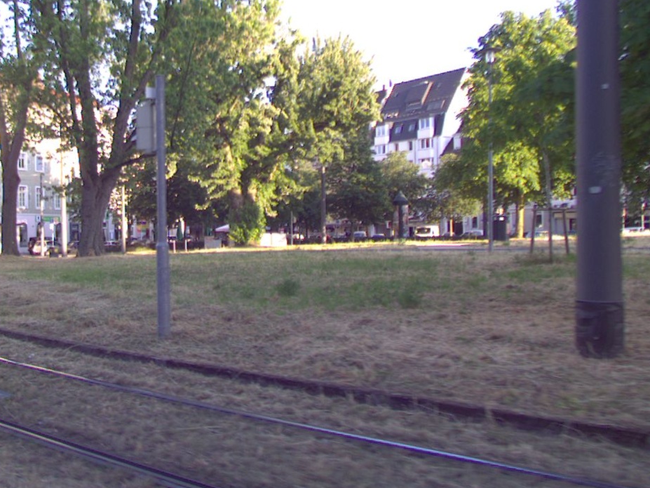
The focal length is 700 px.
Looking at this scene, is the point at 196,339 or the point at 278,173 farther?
the point at 278,173

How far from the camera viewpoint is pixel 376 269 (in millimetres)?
16584

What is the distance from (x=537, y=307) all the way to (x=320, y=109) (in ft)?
137

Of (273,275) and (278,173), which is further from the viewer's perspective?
(278,173)

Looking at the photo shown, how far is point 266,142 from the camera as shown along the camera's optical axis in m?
51.9

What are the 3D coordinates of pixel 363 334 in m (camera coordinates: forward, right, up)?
(8.05, 0.40, -0.98)

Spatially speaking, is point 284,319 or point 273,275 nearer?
point 284,319

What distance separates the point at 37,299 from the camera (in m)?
12.6

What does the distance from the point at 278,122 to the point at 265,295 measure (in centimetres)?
4263

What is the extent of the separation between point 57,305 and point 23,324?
216cm

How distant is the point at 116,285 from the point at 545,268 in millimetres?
8824

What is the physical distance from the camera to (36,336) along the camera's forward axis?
29.6ft

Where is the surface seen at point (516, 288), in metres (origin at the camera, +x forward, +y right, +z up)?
(12.00, 2.97, -0.69)

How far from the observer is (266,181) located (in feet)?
176

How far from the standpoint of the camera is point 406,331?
8.07 meters

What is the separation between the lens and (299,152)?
48362 millimetres

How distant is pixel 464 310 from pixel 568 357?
9.01ft

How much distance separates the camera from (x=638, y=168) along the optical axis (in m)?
47.3

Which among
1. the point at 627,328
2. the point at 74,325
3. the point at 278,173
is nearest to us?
the point at 627,328

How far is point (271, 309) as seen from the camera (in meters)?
10.3

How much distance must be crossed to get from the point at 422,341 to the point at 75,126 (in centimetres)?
2024

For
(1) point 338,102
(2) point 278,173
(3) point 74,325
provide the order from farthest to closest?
(2) point 278,173, (1) point 338,102, (3) point 74,325

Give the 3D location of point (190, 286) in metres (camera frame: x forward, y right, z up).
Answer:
(14.56, -2.85, -0.88)
